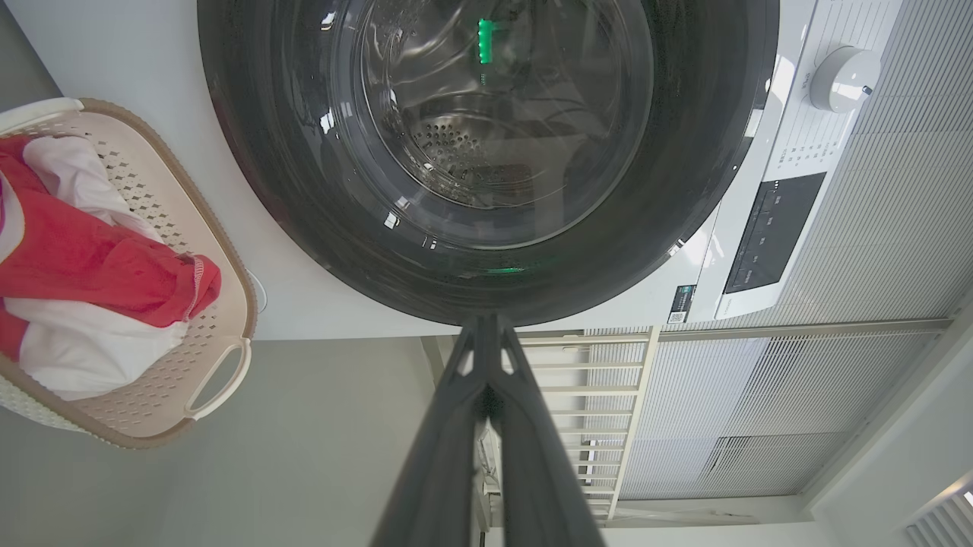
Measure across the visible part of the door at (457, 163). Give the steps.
True span ≈ 46.9 cm
Opposite edges: (237, 163), (741, 163)
Span in pixels = 741 − 237 = 504 px
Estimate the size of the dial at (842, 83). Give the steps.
True span ≈ 5.6 cm
Opposite edges: (836, 111), (852, 46)
Span in pixels = √((852 − 836)² + (111 − 46)²) = 67 px
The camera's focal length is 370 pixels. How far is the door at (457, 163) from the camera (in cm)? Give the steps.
Distance from the camera = focal length × true span / span in pixels = 370 × 46.9 / 504 = 34.4 cm
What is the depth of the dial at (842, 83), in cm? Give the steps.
Distance from the camera = focal length × true span / span in pixels = 370 × 5.6 / 67 = 30.9 cm
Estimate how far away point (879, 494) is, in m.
1.788
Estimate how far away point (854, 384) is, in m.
1.752
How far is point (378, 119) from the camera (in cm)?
39.0
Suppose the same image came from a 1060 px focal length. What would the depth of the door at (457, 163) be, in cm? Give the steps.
Distance from the camera = focal length × true span / span in pixels = 1060 × 46.9 / 504 = 98.6 cm
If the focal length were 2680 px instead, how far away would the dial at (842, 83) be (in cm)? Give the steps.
Distance from the camera = focal length × true span / span in pixels = 2680 × 5.6 / 67 = 224.0 cm
